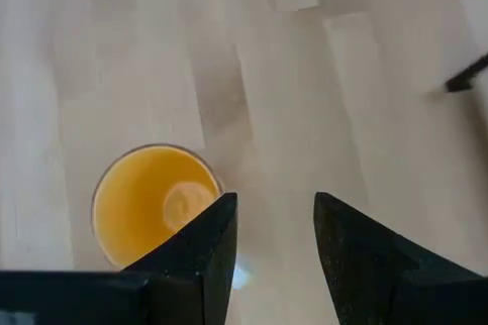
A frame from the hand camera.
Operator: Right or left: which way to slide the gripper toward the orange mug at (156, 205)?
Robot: left
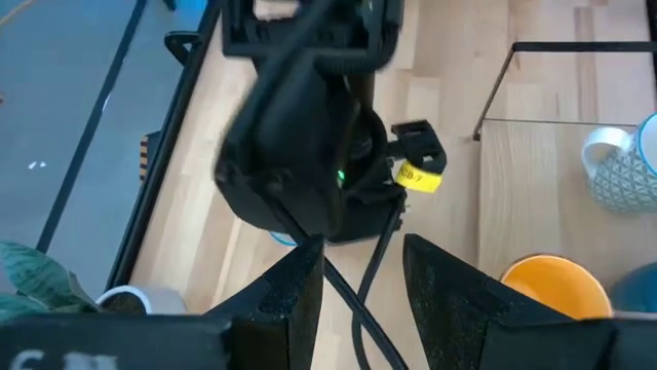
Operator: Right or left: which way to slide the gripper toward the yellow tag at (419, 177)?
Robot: right
